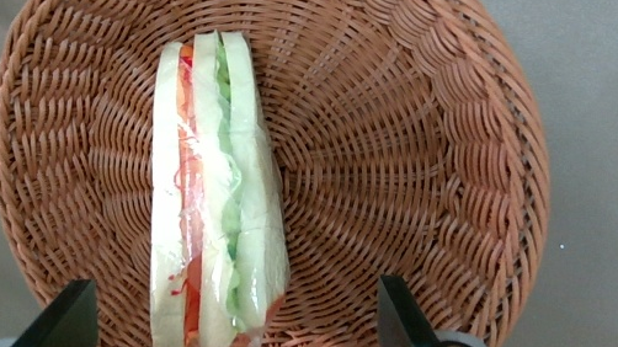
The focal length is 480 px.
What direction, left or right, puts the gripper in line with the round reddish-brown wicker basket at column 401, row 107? right
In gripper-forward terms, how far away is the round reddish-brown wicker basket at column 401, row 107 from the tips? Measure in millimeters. 101mm
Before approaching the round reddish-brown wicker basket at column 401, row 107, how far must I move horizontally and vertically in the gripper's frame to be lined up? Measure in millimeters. right 84mm, then up 37mm
